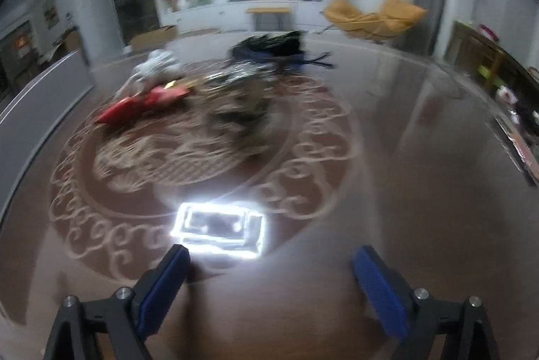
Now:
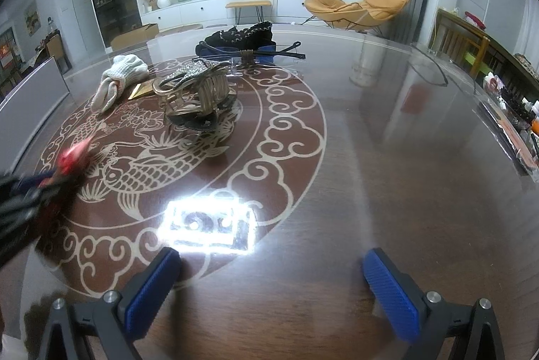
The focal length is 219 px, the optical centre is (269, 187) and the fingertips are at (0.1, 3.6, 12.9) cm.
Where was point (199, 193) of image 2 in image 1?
[241, 187]
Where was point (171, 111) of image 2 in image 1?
[210, 110]
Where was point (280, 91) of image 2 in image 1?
[311, 98]
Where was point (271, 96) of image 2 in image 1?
[303, 102]
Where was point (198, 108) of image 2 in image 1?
[240, 108]
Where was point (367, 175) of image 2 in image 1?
[383, 180]
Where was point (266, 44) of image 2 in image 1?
[296, 54]
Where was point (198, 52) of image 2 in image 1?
[232, 57]
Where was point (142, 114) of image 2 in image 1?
[177, 111]
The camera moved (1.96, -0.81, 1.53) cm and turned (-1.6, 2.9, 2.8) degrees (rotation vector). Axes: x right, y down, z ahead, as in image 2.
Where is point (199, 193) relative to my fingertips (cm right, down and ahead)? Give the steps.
Same point in image 1: (241, 187)
Lens distortion: small
With the camera's turn undone = (241, 187) rotated by (1.6, -2.9, -2.8) degrees = (230, 183)
Disparity in x = 230 - 199 = 31 px
Pixels from centre = 230 - 269 = -39 px
Depth = (focal length * move right - pixels from centre * move ahead) / disparity = (219 * 1.96 - (-39) * 1.53) / 31 = (429.24 - (-59.67)) / 31 = 488.91 / 31 = 15.8 cm
Right of the camera ≈ -5.2 cm
Down from the camera ≈ 0.4 cm
From the fingertips = (right, down, depth) - fingertips = (-5.2, 0.4, 15.8) - (0.1, 3.6, 12.9) = (-5.3, -3.2, 2.9) cm
Between the fingers? no
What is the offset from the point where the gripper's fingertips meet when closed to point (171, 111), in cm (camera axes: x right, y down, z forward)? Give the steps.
Same point in image 1: (210, 110)
Lens distortion: too large to triangulate
Estimated depth ≈ 15.7 cm
Right of the camera ≈ -7.9 cm
Down from the camera ≈ -6.1 cm
From the fingertips = (right, down, depth) - fingertips = (-7.9, -6.1, 15.7) - (0.1, 3.6, 12.9) = (-8.0, -9.7, 2.8) cm
Between the fingers? no
